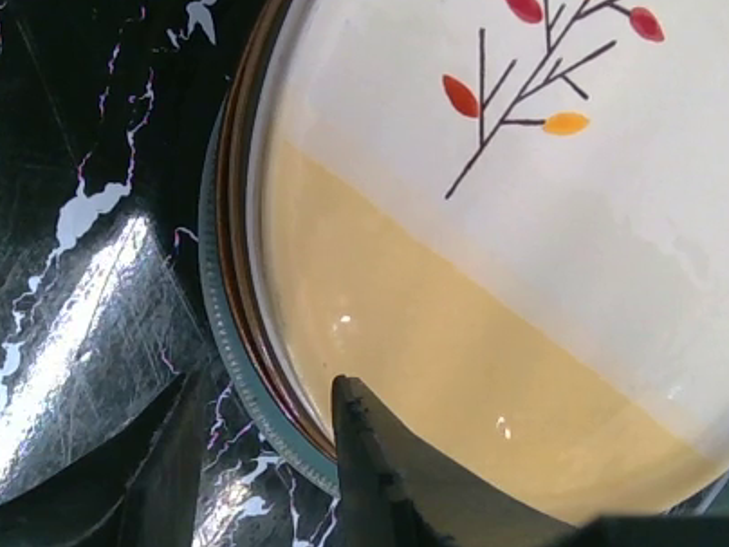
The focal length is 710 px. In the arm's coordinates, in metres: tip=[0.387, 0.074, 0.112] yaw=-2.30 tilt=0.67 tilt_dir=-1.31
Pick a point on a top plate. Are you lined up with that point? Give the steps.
Top plate: at (551, 165)
Spot straight below the gripper: (157, 268)
Error right in the picture ≈ 0.089 m
Error up in the picture ≈ 0.042 m
Picture right, in the arm's axes = (cos(yaw), sin(yaw)) = (cos(-2.30), sin(-2.30)) = (-0.666, -0.746)
Picture up, in the arm's axes = (-sin(yaw), cos(yaw)) = (0.746, -0.666)
Move = error right · picture right + error up · picture up = 0.089 · (-0.666, -0.746) + 0.042 · (0.746, -0.666) = (-0.028, -0.094) m
Target = tip + move = (0.387, 0.074) + (-0.028, -0.094) = (0.359, -0.020) m
Length of the move = √((-0.028)² + (-0.094)²) = 0.098 m
Lined up (within 0.02 m)? 0.098 ≥ 0.02, so no
